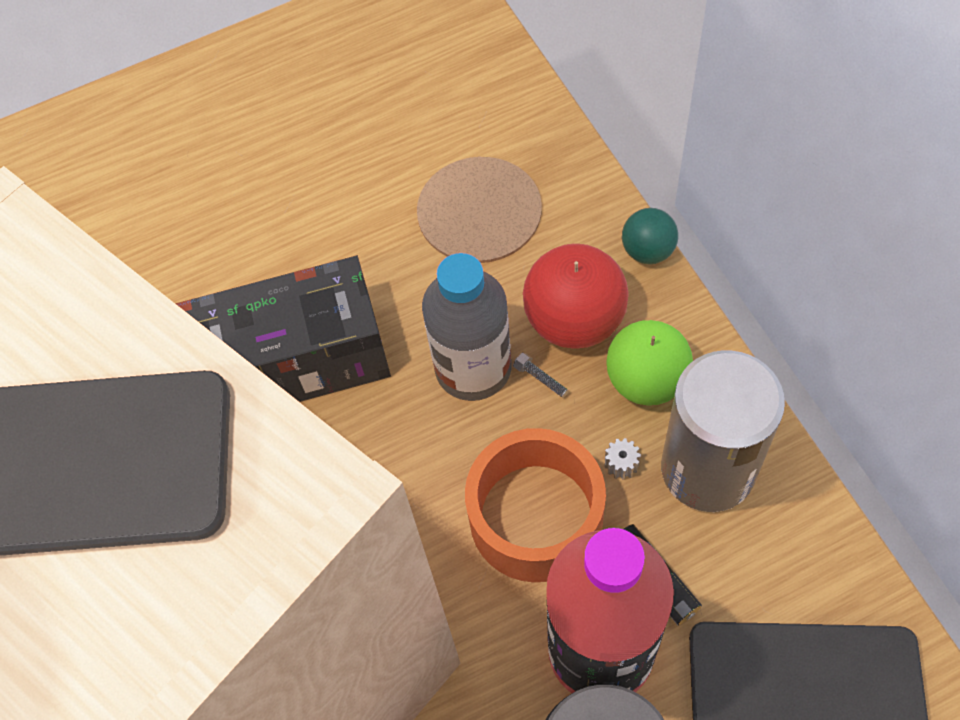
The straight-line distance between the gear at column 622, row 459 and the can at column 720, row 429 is 11.9cm.
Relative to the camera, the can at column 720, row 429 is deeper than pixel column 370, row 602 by 16.6cm.
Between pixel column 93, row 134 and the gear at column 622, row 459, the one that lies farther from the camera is pixel column 93, row 134.
